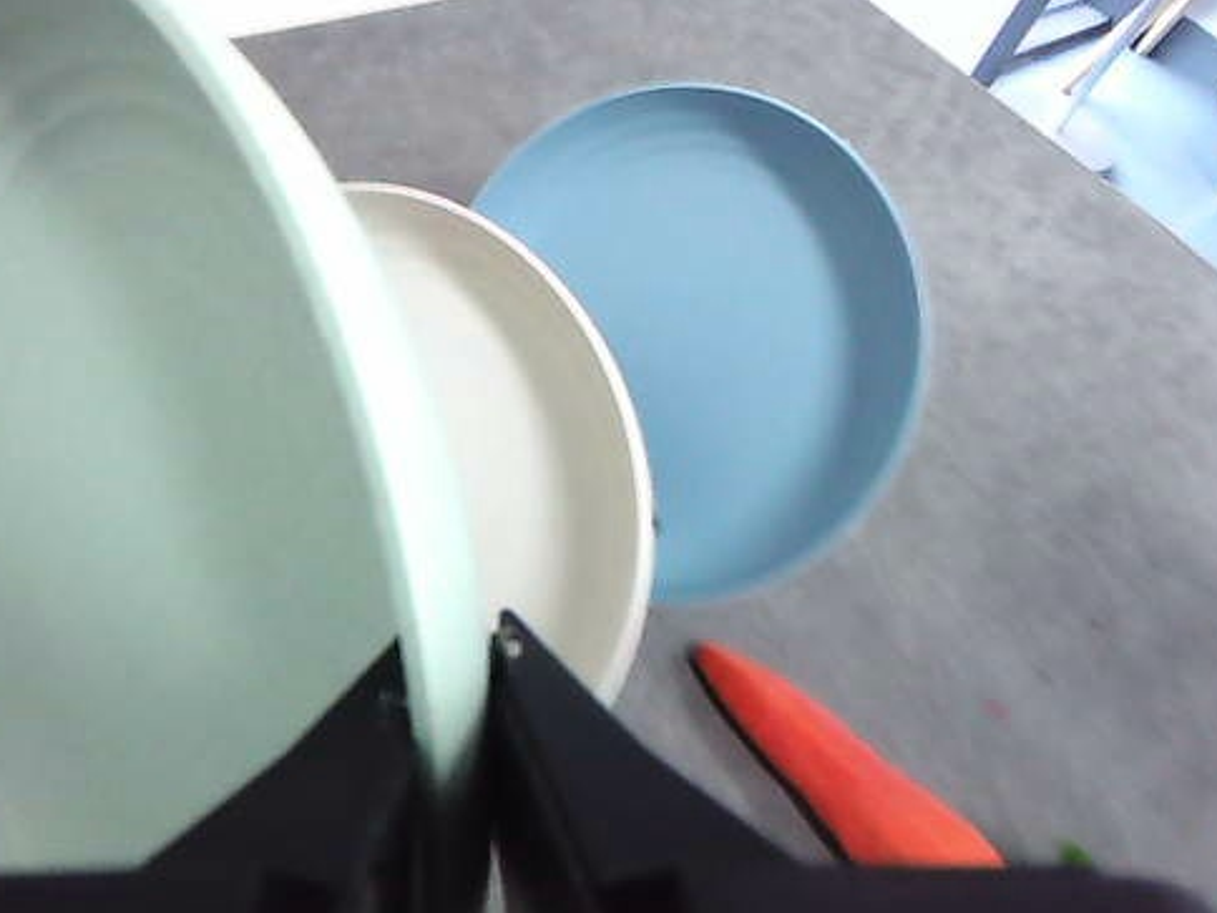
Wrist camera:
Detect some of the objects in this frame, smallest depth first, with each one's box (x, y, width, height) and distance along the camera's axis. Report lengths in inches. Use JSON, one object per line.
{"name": "white plate", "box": [347, 184, 307, 518], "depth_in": 13.1}
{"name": "red carrot", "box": [691, 641, 312, 227], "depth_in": 16.5}
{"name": "blue plate", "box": [475, 86, 450, 515], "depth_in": 17.4}

